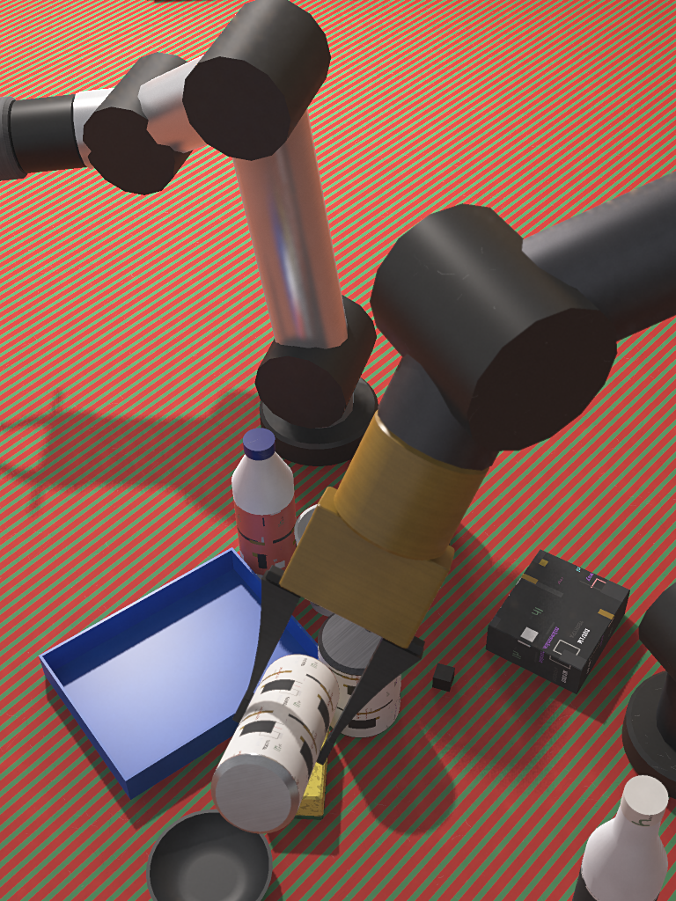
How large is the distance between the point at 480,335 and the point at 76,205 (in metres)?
1.23

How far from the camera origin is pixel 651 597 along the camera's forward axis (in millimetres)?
1281

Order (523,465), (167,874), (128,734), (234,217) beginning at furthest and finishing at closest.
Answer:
(234,217), (523,465), (128,734), (167,874)

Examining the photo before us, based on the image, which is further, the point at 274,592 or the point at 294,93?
the point at 294,93

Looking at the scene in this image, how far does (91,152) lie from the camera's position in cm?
130.5

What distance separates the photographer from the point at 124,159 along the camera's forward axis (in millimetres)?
1297

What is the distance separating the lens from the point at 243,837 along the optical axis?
1.10 meters

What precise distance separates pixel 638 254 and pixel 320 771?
2.010 ft

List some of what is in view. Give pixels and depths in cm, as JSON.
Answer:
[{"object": "can", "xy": [276, 745], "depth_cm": 74.8}, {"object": "bowl", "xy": [209, 861], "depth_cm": 109.2}]

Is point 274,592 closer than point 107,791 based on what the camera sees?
Yes

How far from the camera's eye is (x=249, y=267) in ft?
5.44

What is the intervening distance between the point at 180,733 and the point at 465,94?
1155mm

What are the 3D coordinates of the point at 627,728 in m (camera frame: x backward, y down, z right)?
(-1.143, 0.248, 0.258)

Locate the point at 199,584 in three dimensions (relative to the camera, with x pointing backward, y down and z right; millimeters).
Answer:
(-1292, 135, -140)

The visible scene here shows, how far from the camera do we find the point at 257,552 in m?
1.26

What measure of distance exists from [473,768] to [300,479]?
391 millimetres

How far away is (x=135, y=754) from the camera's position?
3.824 ft

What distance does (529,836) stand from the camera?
1.11m
